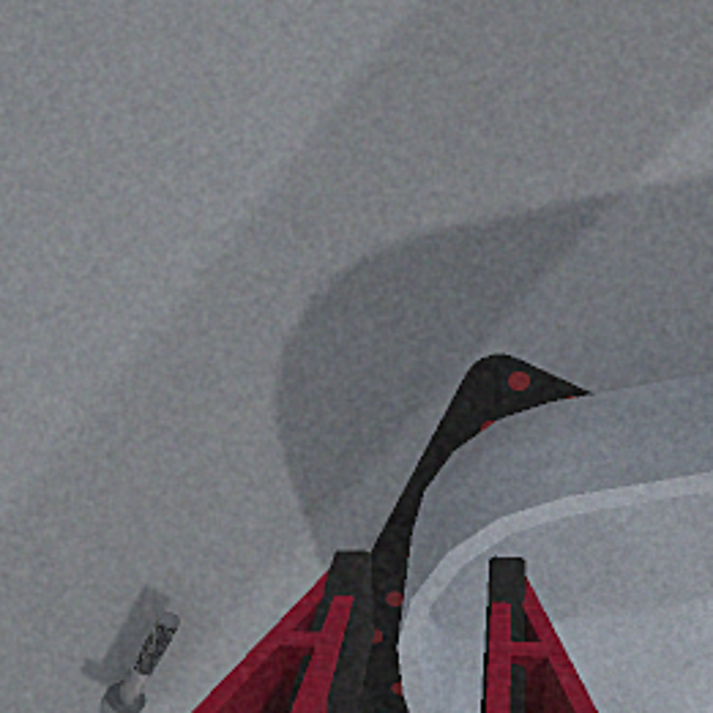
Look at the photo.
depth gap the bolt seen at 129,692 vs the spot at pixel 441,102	2.5 inches
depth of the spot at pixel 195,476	9.5 inches
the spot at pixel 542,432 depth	8.2 inches
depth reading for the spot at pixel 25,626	10.5 inches
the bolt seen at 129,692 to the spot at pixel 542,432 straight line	5.6 inches
